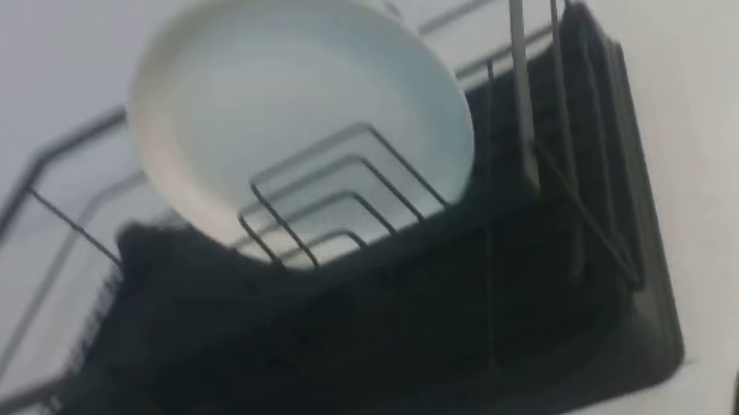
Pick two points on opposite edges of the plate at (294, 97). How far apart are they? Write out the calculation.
Actual size ≈ 17.4 cm
Edges: (152, 181), (436, 56)
Apparent size = √((436 - 152)² + (181 - 56)²) = 310 px
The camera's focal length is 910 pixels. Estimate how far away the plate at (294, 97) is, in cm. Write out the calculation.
Distance = focal length · actual size / apparent size = 910 · 17.4 / 310 = 51.1 cm
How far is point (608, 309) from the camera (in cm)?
38.8
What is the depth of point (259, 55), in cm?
48.3
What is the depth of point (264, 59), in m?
0.48
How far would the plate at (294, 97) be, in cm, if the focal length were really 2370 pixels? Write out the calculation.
Distance = focal length · actual size / apparent size = 2370 · 17.4 / 310 = 133.0 cm
